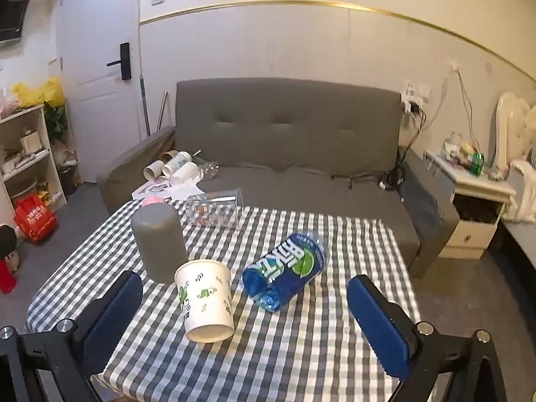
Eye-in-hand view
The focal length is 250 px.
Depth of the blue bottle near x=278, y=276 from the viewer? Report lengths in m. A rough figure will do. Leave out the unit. 0.26
